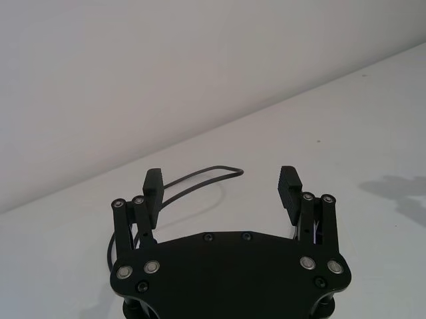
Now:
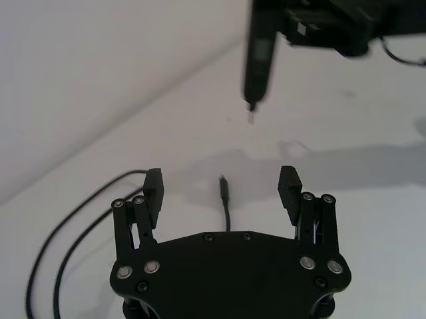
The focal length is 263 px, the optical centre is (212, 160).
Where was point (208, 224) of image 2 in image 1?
[271, 221]
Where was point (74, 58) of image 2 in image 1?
[176, 55]
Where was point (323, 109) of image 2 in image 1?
[418, 129]
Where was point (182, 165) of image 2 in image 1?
[254, 164]
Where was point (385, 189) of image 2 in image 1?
out of view
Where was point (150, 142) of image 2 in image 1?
[227, 139]
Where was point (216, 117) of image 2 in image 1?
[295, 125]
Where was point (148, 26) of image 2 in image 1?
[243, 33]
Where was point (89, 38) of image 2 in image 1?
[191, 39]
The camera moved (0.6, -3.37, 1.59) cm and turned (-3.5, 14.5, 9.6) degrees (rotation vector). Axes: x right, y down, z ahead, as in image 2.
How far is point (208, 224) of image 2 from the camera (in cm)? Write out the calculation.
In image 1: (271, 221)
Lens distortion: small
Corrected for the turn = (271, 221) rotated by (3.5, -14.5, -9.6) degrees = (211, 198)
Disparity in y = 198 - 224 = -26 px
Pixels from centre = 198 - 160 = 38 px
Depth = (focal length * move down - pixels from centre * move ahead) / disparity = (263 * (-3.37) - 38 * 1.59) / (-26) = (-886.31 - 60.42) / (-26) = -946.73 / (-26) = 36.4 cm
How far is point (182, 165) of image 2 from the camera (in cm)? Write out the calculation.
In image 1: (254, 164)
Lens distortion: small
Corrected for the turn = (254, 164) rotated by (3.5, -14.5, -9.6) degrees = (186, 146)
Disparity in y = 146 - 165 = -19 px
Pixels from centre = 146 - 160 = -14 px
Depth = (focal length * move down - pixels from centre * move ahead) / disparity = (263 * (-3.37) - (-14) * 1.59) / (-19) = (-886.31 - (-22.26)) / (-19) = -864.05 / (-19) = 45.5 cm
